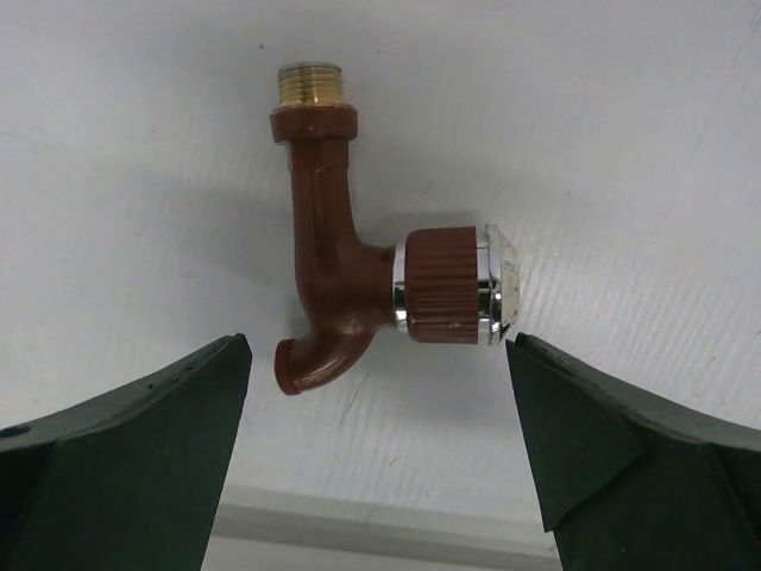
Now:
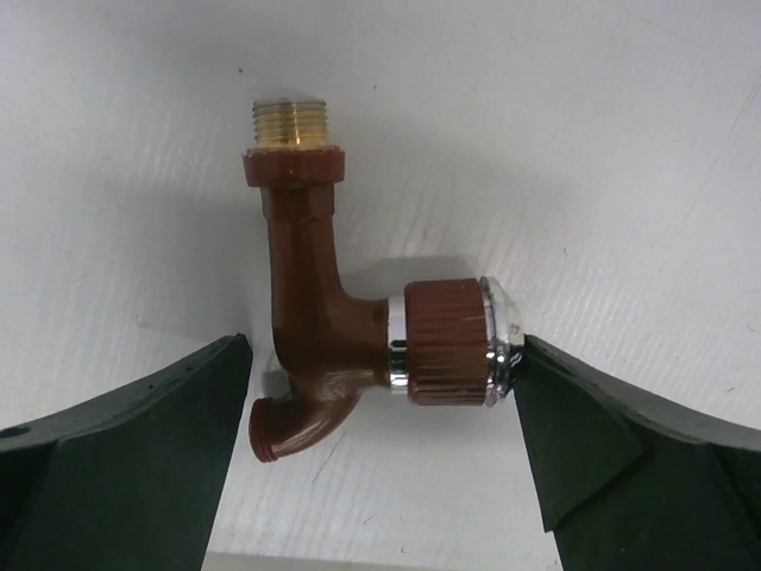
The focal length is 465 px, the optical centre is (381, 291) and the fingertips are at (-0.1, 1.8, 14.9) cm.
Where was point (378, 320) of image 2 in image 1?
[385, 261]
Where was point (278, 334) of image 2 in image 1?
[299, 276]
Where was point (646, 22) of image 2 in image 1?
out of view
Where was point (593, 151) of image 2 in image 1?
[591, 94]
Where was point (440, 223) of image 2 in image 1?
[445, 178]
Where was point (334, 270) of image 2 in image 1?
[348, 218]
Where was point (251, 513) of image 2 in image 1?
[284, 450]
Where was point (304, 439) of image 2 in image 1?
[325, 372]
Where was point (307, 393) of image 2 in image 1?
[326, 329]
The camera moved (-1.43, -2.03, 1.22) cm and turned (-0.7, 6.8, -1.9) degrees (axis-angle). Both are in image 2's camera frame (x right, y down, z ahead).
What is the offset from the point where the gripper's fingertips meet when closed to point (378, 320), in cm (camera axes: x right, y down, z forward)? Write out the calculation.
In image 1: (385, 261)
Lens distortion: small
Corrected for the turn = (385, 261) rotated by (0.7, -6.8, 1.9) degrees = (331, 254)
Shift in y = 254 - 320 = -66 px
Pixels from centre = 254 - 291 = -37 px
Depth = (focal length · move down - pixels from centre · move ahead) / shift = (465 · (-2.03) - (-37) · 1.22) / (-66) = (-943.95 - (-45.14)) / (-66) = -898.81 / (-66) = 13.6 cm
Right of the camera = (x - centre x) · depth / focal length = (378 - 381) · 13.6 / 465 = -0.1 cm
Down from the camera = (y - centre y) · depth / focal length = (320 - 291) · 13.6 / 465 = 0.8 cm
Offset = (right, down, depth) - fingertips = (-0.1, 0.8, 13.6) - (-0.1, 1.8, 14.9) = (0.0, -1.0, -1.3) cm
Between the fingers? maybe
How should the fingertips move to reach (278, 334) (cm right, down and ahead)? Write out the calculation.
In image 1: (299, 276)
Lens distortion: small
Corrected for the turn = (299, 276) rotated by (0.7, -6.8, 1.9) degrees = (241, 266)
Shift in y = 266 - 334 = -68 px
Pixels from centre = 266 - 291 = -25 px
Depth = (focal length · move down - pixels from centre · move ahead) / shift = (465 · (-2.03) - (-25) · 1.22) / (-68) = (-943.95 - (-30.5)) / (-68) = -913.45 / (-68) = 13.4 cm
Right of the camera = (x - centre x) · depth / focal length = (278 - 381) · 13.4 / 465 = -3.0 cm
Down from the camera = (y - centre y) · depth / focal length = (334 - 291) · 13.4 / 465 = 1.2 cm
Offset = (right, down, depth) - fingertips = (-3.0, 1.2, 13.4) - (-0.1, 1.8, 14.9) = (-2.9, -0.6, -1.5) cm
Between the fingers? maybe
